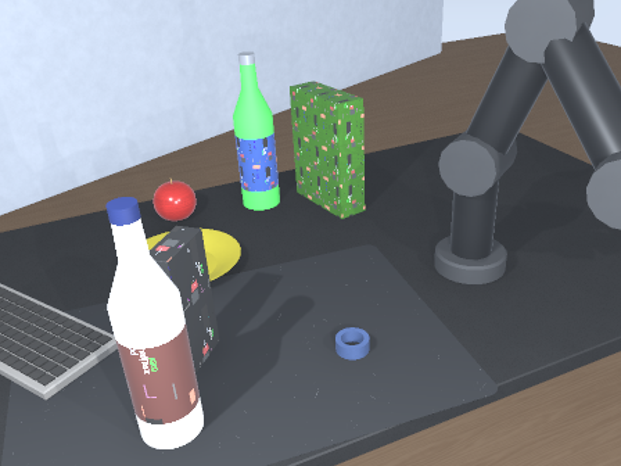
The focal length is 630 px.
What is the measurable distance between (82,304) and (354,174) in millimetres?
531

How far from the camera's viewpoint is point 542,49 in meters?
0.780

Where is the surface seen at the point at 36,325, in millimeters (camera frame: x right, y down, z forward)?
(-406, 137, 938)

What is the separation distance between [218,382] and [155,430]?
126 mm

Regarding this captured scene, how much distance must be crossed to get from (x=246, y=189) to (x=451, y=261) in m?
0.461

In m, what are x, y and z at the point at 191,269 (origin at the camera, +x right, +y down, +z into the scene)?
(-0.151, 0.047, 0.804)

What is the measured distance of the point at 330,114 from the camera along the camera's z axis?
1132mm

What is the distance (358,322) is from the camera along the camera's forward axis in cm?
92.4

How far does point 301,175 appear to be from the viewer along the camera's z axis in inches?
50.88

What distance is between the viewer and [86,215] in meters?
1.290

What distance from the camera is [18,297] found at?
1005mm

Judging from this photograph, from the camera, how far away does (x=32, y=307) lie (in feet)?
3.216

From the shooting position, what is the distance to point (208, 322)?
864 millimetres

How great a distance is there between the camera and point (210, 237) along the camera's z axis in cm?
114.4

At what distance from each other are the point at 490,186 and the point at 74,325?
2.104ft

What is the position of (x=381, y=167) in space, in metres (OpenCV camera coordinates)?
(0.163, -0.150, 1.427)

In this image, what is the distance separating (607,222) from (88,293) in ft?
2.576

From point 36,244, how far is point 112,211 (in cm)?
66.8
